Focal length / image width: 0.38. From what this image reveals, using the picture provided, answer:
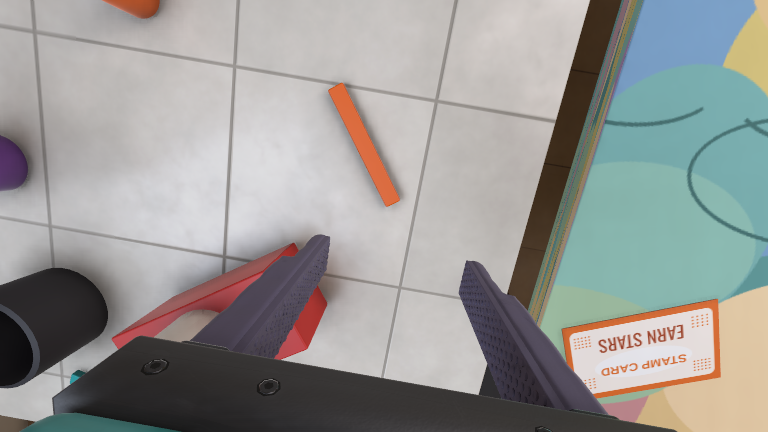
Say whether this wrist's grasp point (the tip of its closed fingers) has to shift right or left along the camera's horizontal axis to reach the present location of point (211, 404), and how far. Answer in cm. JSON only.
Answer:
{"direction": "left", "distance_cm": 4.0}

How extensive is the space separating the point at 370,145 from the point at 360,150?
0.01 metres

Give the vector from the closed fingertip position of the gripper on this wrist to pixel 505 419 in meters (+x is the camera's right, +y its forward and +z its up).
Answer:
(0.019, -0.139, -0.011)

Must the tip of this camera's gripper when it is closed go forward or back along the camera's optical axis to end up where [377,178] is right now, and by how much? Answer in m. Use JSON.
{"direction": "forward", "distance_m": 0.138}

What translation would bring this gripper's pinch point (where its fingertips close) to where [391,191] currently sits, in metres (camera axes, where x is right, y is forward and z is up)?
(0.001, 0.141, 0.060)

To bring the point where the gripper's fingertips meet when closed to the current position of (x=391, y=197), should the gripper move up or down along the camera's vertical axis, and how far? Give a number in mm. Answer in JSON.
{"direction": "up", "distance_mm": 53}

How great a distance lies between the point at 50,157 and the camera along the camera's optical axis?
36.6cm

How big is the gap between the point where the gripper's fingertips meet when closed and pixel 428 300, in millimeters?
199

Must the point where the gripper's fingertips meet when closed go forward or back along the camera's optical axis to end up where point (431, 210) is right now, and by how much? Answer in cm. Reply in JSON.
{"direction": "forward", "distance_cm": 15.4}

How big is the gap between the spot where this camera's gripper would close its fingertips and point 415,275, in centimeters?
18.0

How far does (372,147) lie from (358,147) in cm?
1.5

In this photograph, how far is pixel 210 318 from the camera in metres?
0.29

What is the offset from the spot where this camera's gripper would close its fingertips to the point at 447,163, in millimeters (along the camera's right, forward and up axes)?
(63, 141, 91)

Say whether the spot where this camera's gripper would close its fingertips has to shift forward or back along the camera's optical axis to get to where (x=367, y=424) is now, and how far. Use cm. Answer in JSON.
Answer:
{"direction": "back", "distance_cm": 14.6}

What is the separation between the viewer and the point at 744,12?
302 mm

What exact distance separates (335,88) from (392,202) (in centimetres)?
13.5

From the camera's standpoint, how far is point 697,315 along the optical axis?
37.1 cm

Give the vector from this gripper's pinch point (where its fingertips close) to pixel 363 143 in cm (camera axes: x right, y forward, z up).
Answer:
(-3.0, 13.1, 11.1)

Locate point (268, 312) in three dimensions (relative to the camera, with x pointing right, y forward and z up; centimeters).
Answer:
(-4.1, 11.0, -3.4)

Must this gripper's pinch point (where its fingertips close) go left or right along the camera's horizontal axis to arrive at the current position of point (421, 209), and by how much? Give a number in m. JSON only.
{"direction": "right", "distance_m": 0.036}
